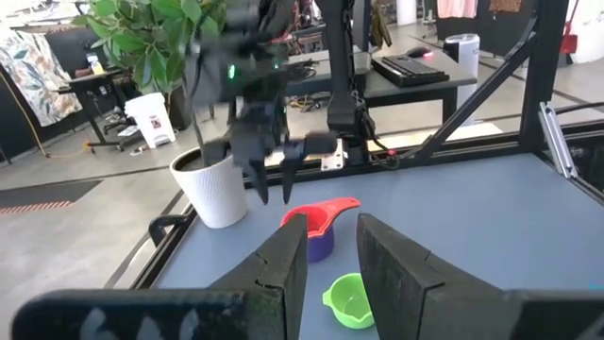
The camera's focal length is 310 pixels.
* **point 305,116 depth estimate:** 3639 mm
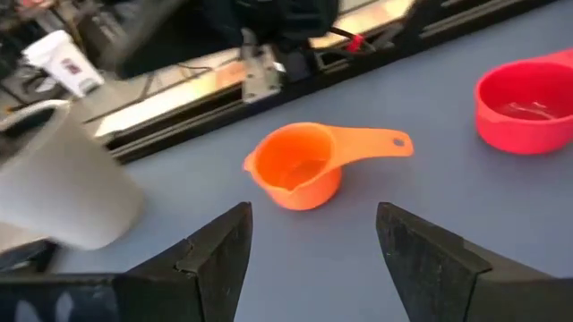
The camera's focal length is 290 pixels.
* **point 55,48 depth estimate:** 2883 mm
